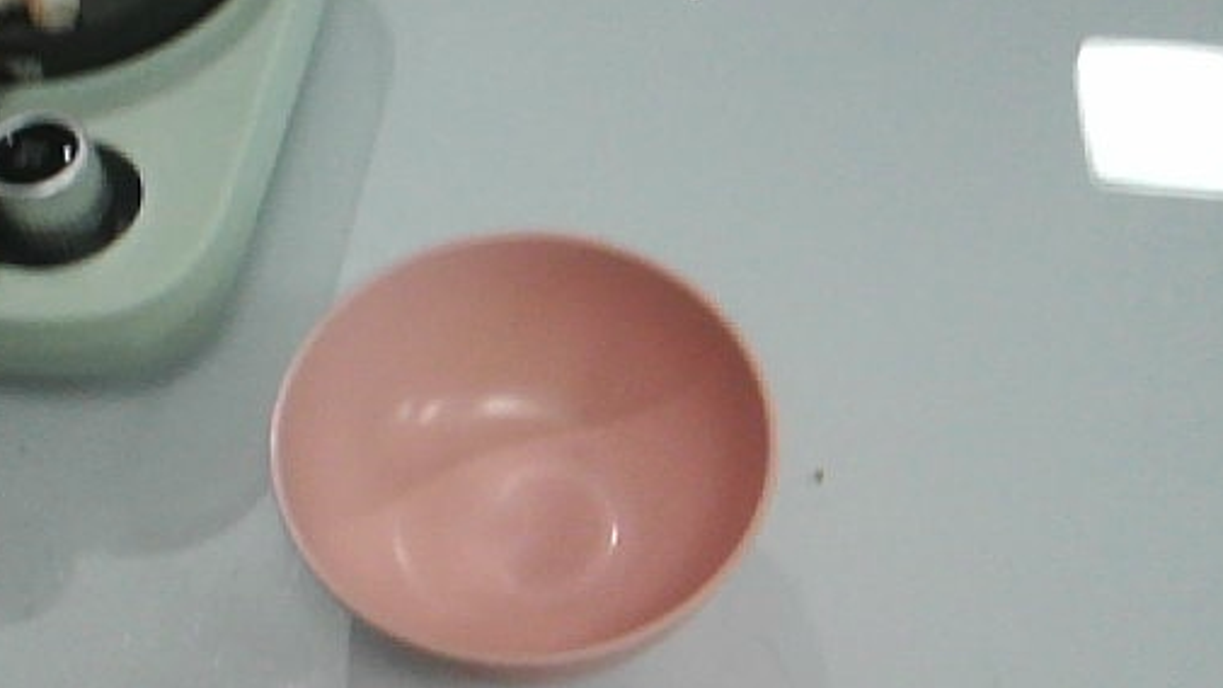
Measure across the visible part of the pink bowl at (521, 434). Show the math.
Physical size ≈ 13.2 cm
Edge pixels: (272, 451), (773, 451)
Apparent size = 773 − 272 = 501 px
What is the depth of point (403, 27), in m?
0.492
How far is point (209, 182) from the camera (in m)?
0.364
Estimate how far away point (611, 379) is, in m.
0.366
